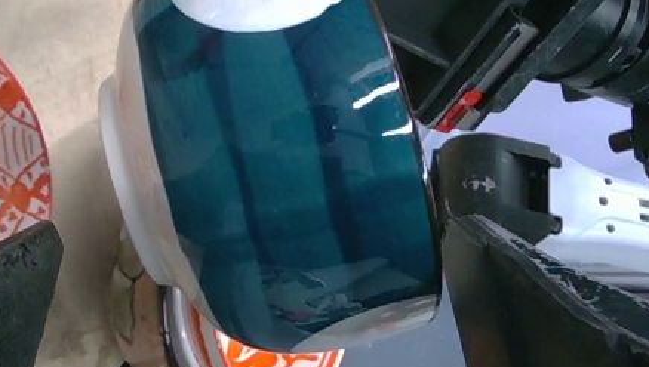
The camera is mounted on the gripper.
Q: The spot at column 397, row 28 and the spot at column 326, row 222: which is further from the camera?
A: the spot at column 397, row 28
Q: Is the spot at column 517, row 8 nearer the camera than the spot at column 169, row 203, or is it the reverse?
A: the spot at column 169, row 203
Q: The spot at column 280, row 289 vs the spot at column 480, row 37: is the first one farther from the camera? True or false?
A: false
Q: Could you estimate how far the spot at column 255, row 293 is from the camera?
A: 131 mm
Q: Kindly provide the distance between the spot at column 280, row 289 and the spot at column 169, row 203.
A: 28 mm
